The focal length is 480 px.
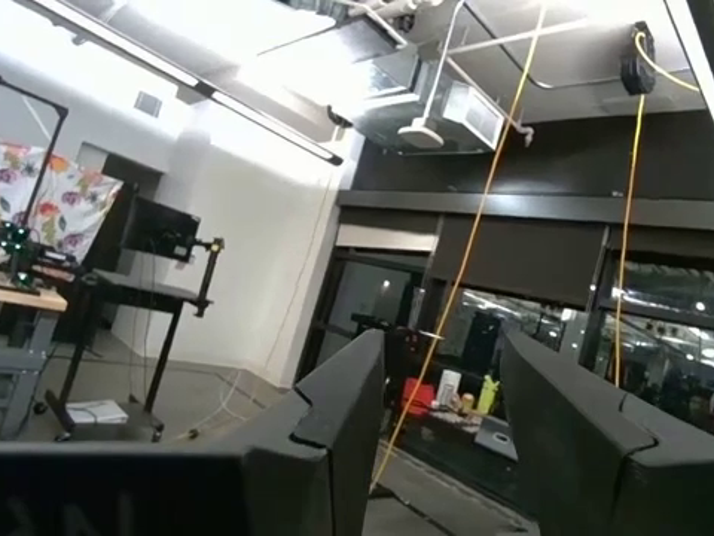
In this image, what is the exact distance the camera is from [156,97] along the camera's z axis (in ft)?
13.474

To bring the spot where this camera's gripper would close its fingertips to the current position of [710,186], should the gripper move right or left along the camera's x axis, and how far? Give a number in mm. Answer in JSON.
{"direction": "right", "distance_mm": 1776}

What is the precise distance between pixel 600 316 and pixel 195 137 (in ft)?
11.344

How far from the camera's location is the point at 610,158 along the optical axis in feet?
8.862

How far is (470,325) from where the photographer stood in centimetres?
316.4

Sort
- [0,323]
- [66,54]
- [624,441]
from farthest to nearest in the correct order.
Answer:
1. [66,54]
2. [0,323]
3. [624,441]

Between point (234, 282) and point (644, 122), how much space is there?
10.725ft

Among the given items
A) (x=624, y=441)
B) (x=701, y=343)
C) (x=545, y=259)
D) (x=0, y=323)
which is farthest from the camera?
(x=545, y=259)

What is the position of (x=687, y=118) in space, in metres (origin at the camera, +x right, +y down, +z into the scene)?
(1.784, -0.808, 2.429)

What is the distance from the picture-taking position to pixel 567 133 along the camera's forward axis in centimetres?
293.9

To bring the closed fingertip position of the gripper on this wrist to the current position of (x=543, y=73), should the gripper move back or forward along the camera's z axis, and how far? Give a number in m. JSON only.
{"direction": "forward", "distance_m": 2.400}

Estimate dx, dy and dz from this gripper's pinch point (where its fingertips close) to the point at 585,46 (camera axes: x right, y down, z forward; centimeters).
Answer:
(106.7, -107.2, 208.7)

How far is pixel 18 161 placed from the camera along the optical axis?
2.272m

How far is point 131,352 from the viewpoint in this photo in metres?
3.826

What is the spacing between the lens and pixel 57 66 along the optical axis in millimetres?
3649

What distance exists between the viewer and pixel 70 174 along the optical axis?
97.46 inches

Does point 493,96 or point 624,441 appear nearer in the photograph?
point 624,441

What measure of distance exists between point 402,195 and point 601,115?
156.0 cm

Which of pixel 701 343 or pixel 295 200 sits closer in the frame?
pixel 701 343

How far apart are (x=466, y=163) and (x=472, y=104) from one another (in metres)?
0.643

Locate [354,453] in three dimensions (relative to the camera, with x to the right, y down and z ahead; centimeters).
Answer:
(0.0, 2.7, 6.9)

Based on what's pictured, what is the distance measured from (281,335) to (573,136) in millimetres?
2871

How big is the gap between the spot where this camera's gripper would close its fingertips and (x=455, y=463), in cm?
322.7

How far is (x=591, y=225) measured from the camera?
2.734 m

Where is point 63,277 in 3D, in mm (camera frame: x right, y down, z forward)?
(-1280, 43, 2223)

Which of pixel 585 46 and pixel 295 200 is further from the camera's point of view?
pixel 295 200

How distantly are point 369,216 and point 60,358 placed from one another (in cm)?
237.9
